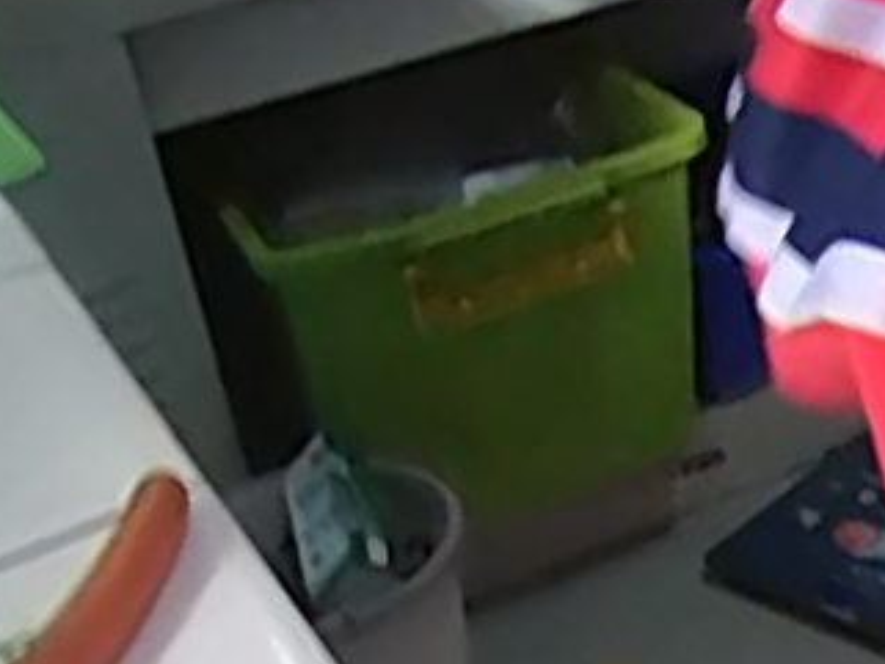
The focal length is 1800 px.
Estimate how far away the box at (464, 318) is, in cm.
139.7
